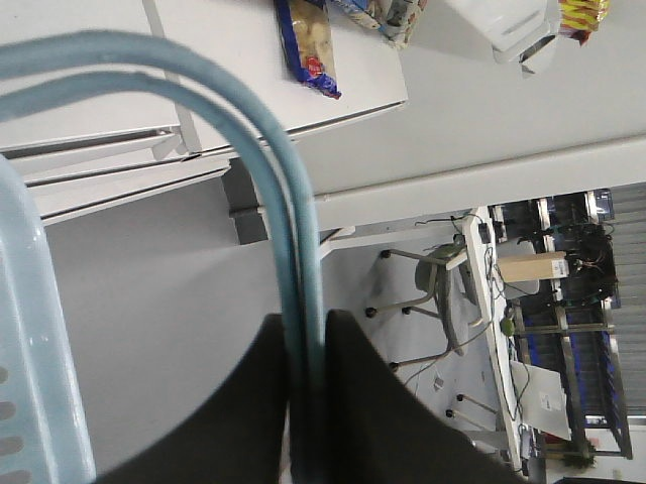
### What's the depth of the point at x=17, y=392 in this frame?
23.6 centimetres

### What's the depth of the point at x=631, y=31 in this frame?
110.3 centimetres

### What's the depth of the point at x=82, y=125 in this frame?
36.2 centimetres

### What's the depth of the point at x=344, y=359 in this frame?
9.3 centimetres

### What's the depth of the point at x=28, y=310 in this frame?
23.9 centimetres

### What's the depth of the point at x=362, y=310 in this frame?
250.9 centimetres

